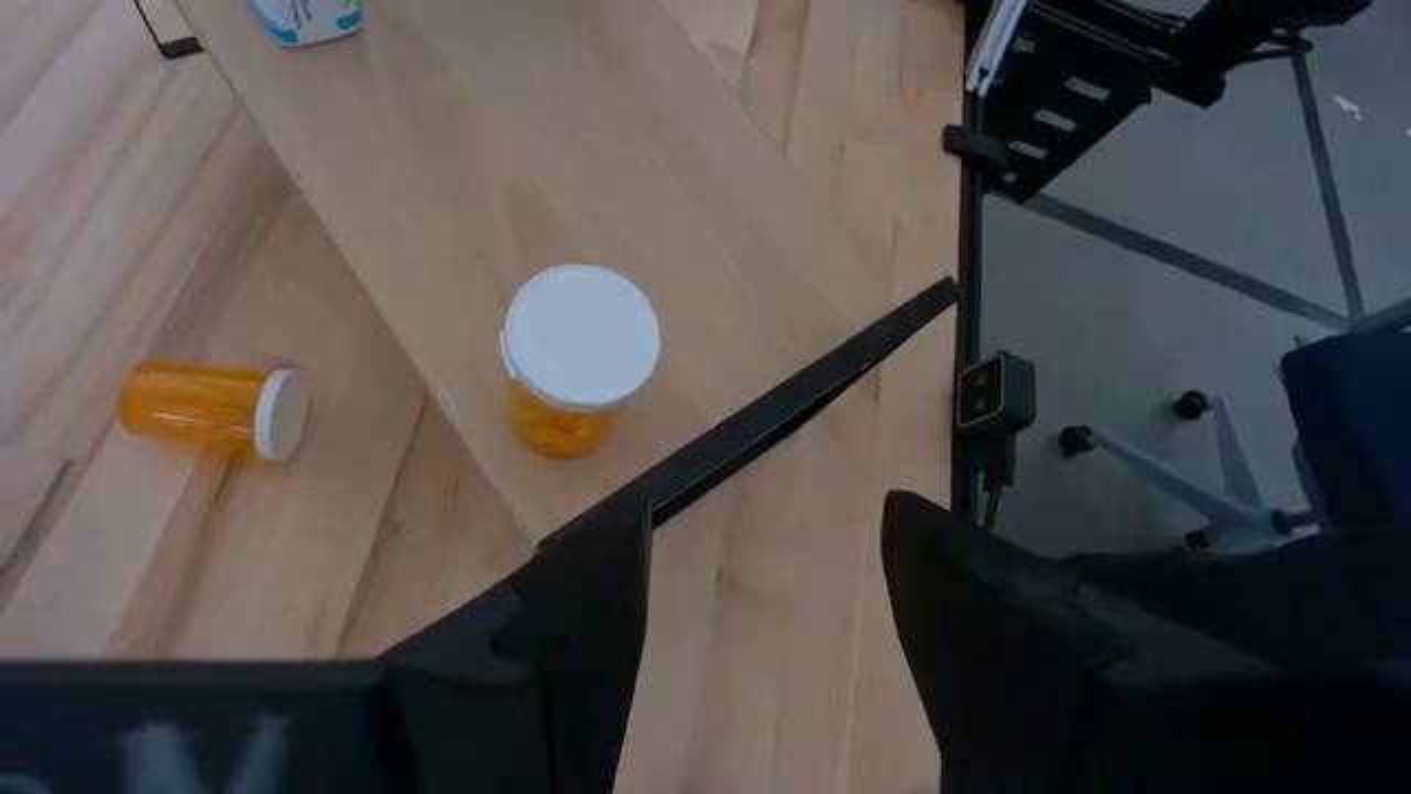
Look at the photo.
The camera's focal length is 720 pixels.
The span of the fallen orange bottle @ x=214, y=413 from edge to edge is 0.045 m.
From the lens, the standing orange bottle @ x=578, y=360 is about 0.204 m away.
